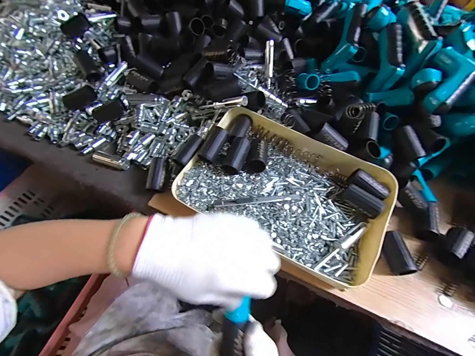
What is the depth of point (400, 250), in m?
0.346
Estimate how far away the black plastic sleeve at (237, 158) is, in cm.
40.4
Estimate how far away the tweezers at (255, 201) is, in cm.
37.1
